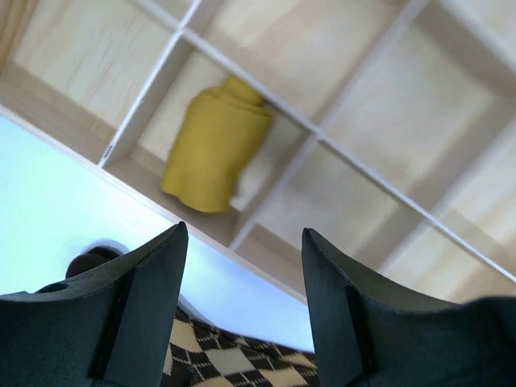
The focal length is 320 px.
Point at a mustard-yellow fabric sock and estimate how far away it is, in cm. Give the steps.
Position in the image: (226, 122)
Edge pixels: (185, 204), (245, 83)
Apparent span = √((245 - 185)² + (204 - 83)²) = 135 px
Physical span ≈ 9.6 cm
Depth = focal length × physical span / apparent span = 320 × 9.6 / 135 = 22.8 cm
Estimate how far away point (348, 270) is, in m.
0.092
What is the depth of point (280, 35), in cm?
23.5
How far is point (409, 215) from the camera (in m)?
0.264
